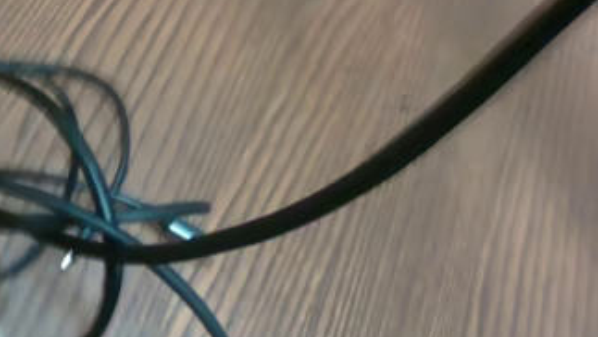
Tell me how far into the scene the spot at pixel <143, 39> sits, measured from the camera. That's 14.2 inches.
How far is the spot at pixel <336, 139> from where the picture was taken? 15.3 inches, roughly.
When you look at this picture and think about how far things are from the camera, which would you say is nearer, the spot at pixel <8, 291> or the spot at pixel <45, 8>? I'd say the spot at pixel <8, 291>.
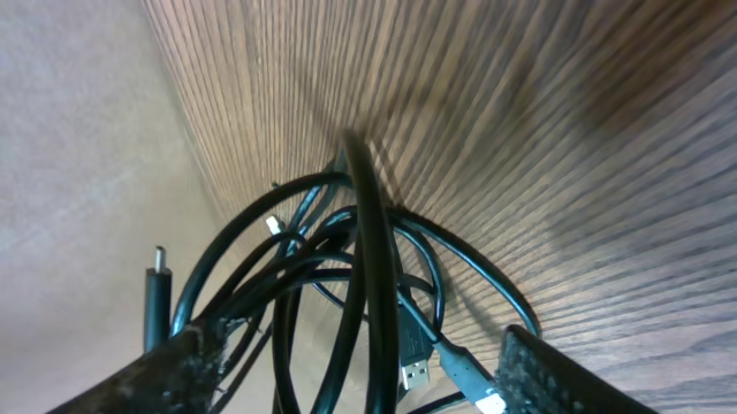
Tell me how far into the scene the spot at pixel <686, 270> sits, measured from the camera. That's 3.8 inches.
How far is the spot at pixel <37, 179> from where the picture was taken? 8.3 inches, roughly.
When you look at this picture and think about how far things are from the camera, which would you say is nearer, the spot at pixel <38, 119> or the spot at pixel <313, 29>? I'd say the spot at pixel <313, 29>.
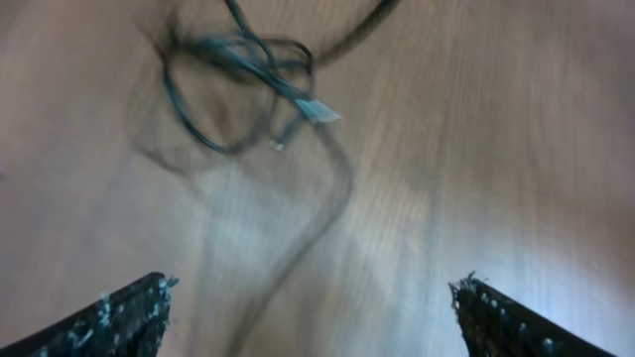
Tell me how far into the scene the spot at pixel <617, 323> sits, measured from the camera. That's 11.3 inches.
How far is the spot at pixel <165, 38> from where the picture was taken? 12.8 inches, roughly.
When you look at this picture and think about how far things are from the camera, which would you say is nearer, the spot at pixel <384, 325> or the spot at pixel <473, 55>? I'd say the spot at pixel <384, 325>.
